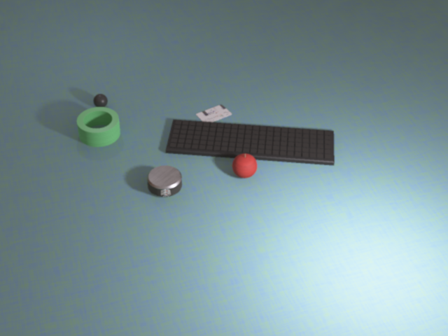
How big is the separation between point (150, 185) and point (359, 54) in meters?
0.863

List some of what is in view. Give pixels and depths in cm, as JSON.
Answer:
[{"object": "can", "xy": [164, 181], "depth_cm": 181.2}]

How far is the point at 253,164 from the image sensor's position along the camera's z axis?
1.846 m

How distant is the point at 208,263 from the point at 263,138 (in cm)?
44.1

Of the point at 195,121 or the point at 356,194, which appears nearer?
the point at 356,194

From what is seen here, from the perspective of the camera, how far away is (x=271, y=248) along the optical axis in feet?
5.579

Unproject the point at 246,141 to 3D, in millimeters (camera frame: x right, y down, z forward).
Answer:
(58, -70, 1959)

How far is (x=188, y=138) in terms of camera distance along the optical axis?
6.446 feet

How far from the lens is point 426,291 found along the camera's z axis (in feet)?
5.295

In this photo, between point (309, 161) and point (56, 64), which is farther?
point (56, 64)

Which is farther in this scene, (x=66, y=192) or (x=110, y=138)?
(x=110, y=138)

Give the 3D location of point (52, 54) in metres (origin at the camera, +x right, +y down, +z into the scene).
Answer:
(-0.521, -0.346, 2.284)

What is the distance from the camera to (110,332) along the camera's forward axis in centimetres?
152.5

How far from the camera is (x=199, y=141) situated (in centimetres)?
196.2

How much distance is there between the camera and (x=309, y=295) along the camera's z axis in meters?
1.601

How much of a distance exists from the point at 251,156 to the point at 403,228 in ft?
1.326

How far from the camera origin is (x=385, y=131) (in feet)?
6.632

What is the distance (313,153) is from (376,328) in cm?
53.8
